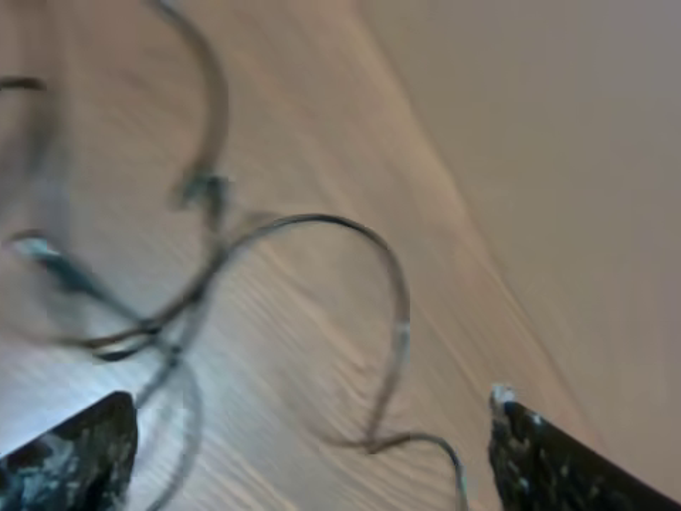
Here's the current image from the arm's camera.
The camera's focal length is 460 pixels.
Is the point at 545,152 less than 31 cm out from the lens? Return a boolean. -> false
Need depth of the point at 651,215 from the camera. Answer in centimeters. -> Depth: 47.0 cm.
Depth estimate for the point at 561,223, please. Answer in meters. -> Looks like 0.521 m.
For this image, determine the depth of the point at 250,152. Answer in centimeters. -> Roughly 32.9 cm.
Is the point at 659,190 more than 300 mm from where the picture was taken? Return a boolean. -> true
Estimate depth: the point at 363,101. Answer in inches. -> Looks like 17.2 in.
